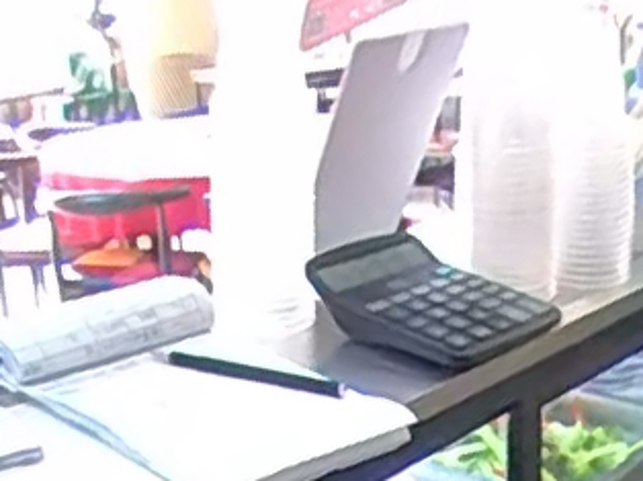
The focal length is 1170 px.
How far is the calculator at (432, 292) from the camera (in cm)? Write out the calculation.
Edges: (316, 255), (511, 350)
Real span ≈ 14.6 cm
Span in pixels = √((511 - 316)² + (350 - 255)²) = 217 px
Depth = focal length × real span / span in pixels = 1170 × 14.6 / 217 = 78.7 cm
